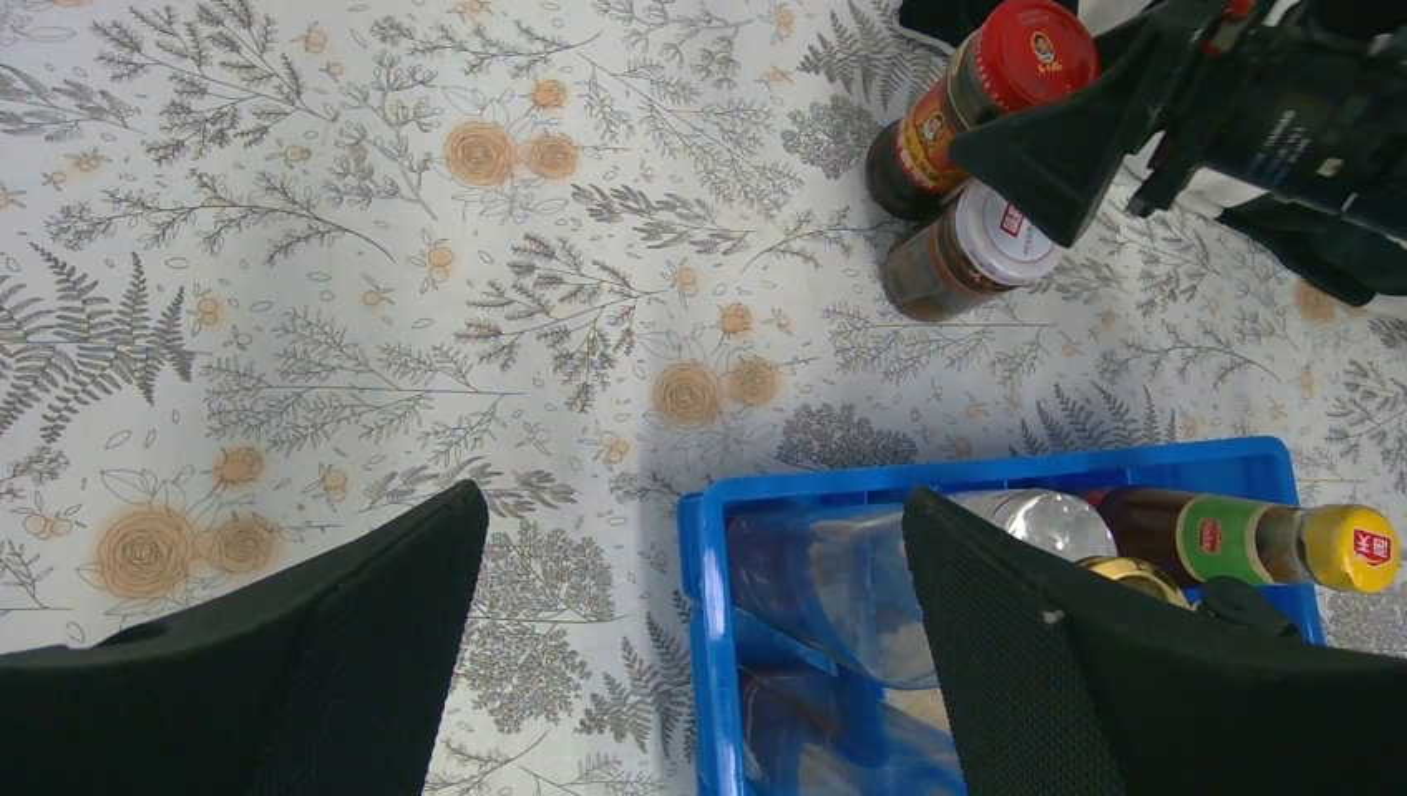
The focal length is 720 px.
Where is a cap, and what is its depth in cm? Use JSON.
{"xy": [1351, 538], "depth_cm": 26.2}
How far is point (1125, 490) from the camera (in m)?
0.367
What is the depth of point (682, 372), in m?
0.415
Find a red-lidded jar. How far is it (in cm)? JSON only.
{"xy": [1022, 62], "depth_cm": 33.4}
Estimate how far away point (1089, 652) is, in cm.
7.8
